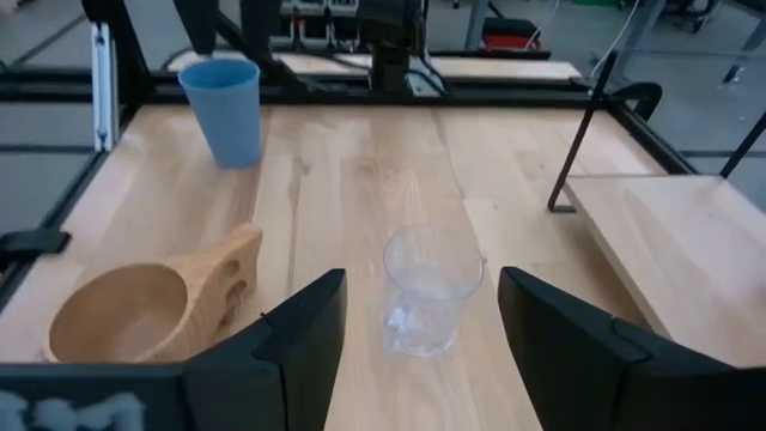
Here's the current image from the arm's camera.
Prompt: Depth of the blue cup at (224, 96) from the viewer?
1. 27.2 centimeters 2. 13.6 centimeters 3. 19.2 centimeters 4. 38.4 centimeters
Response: 4

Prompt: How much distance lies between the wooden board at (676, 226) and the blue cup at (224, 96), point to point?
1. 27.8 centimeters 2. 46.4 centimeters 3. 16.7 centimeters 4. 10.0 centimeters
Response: 2

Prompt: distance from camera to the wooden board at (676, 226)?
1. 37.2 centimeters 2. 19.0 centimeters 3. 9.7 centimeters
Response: 1

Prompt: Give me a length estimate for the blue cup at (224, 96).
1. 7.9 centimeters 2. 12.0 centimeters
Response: 2

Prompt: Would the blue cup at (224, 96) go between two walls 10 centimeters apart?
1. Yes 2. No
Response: 1

